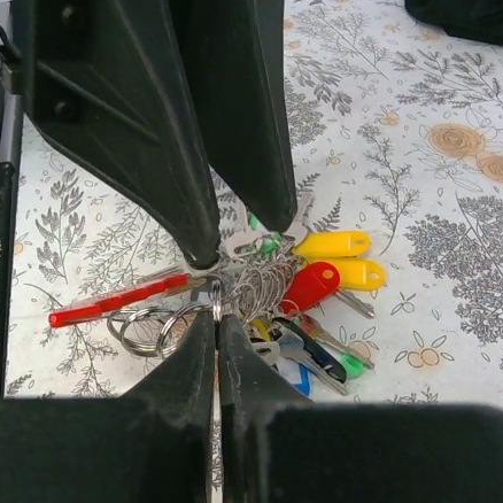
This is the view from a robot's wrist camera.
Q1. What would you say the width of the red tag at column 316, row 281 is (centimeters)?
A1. 2.1cm

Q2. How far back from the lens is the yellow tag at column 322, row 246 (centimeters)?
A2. 27.7cm

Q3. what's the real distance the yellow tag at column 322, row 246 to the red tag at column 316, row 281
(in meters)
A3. 0.031m

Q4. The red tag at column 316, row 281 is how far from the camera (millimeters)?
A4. 257mm

